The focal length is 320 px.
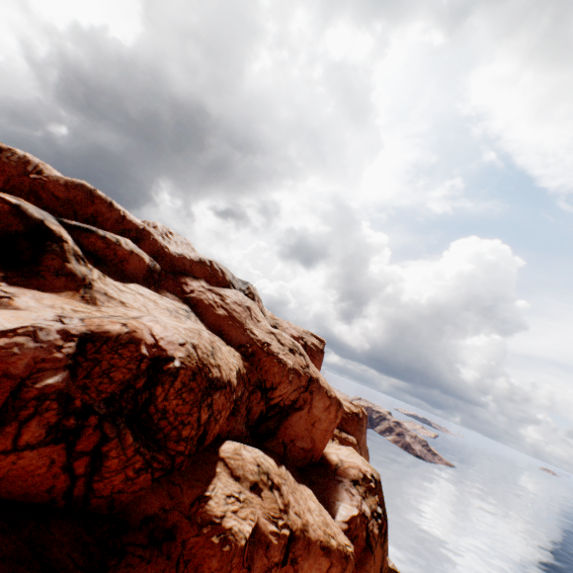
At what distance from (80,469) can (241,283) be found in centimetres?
2624

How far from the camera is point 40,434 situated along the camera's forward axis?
42.8 ft

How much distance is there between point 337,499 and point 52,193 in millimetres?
37122

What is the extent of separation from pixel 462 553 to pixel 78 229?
8429 centimetres

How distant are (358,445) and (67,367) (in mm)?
49819

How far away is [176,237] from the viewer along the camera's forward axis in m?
41.4

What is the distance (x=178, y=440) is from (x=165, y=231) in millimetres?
28967

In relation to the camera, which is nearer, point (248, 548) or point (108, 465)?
point (108, 465)

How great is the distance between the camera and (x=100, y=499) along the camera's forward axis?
14.8 m

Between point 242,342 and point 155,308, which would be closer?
point 155,308

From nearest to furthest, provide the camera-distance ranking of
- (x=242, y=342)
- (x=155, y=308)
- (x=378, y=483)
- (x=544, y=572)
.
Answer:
1. (x=155, y=308)
2. (x=242, y=342)
3. (x=378, y=483)
4. (x=544, y=572)

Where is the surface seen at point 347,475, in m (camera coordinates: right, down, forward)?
(6.58, 20.64, 33.94)

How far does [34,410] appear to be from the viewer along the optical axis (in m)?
13.1

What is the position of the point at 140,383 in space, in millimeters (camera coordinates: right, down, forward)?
(-7658, 5148, 16289)

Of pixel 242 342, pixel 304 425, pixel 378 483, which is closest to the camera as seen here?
pixel 242 342

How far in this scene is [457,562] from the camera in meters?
56.8

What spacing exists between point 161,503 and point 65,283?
565 inches

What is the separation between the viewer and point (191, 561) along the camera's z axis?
15325 mm

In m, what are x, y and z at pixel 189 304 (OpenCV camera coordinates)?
(-9.18, 1.80, 29.53)

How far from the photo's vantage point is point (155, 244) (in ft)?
99.3

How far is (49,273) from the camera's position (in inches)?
781

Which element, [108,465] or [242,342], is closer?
[108,465]

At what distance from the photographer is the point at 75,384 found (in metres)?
14.5
